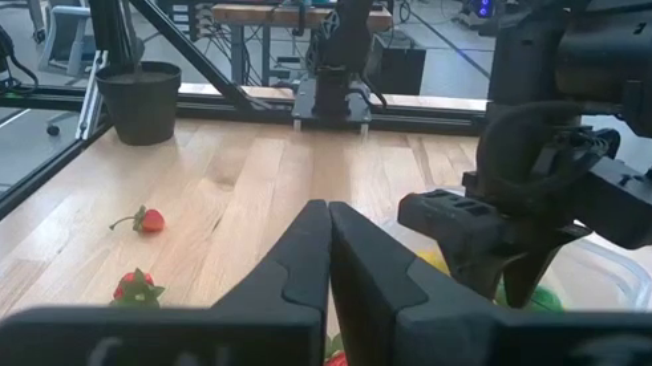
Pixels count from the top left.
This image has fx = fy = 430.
camera to pixel (47, 199) distance pls
[m] No need to be exact.
Looks like 0.5 m.
camera to pixel (331, 155) distance pls
[m] No need to be exact.
Looks like 0.6 m.
camera to pixel (225, 3) distance pls
[m] No need to be exact.
Looks like 1.9 m.
